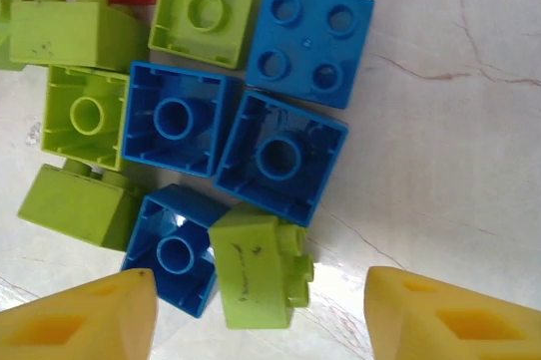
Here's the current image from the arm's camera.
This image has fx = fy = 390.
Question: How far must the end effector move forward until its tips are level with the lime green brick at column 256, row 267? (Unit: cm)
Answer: 1.8

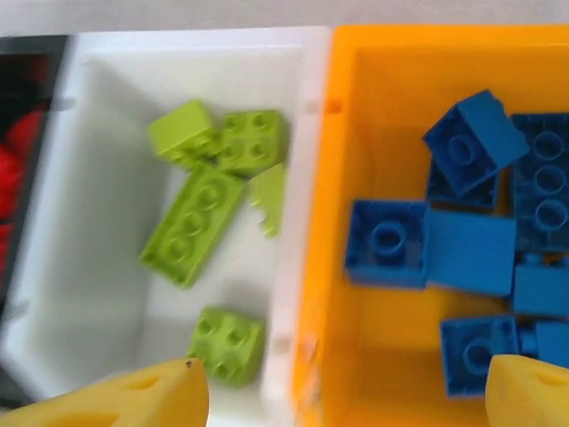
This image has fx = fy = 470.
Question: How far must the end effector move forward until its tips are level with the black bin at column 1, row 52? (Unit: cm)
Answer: 15.8

